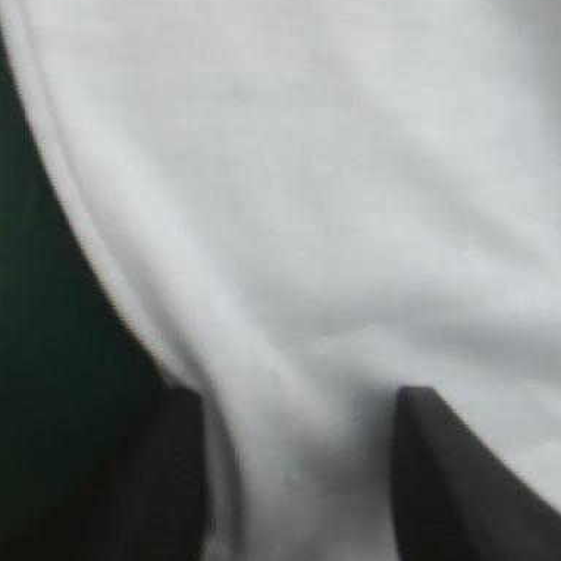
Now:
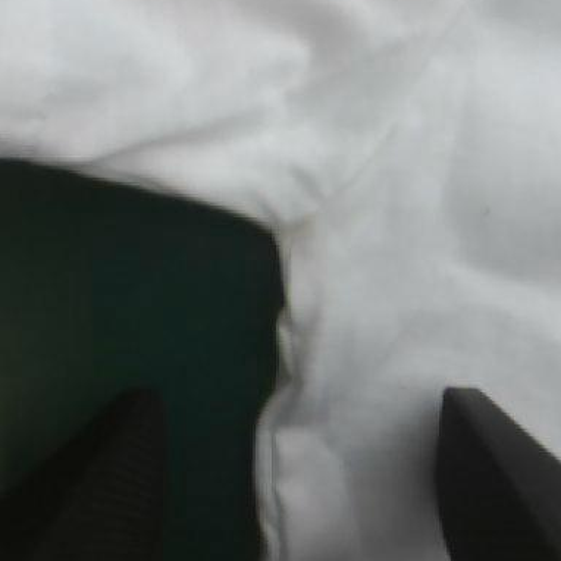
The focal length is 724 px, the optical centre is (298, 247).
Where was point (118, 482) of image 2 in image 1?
on the gripper
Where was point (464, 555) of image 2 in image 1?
on the gripper
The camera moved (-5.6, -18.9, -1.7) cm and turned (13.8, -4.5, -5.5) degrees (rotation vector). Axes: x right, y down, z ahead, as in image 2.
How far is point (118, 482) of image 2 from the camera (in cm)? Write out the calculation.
In image 1: it moves with the camera, so can't triangulate
Depth: about 9.4 cm
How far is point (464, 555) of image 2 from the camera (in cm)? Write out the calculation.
In image 1: it moves with the camera, so can't triangulate
Depth: about 10.5 cm
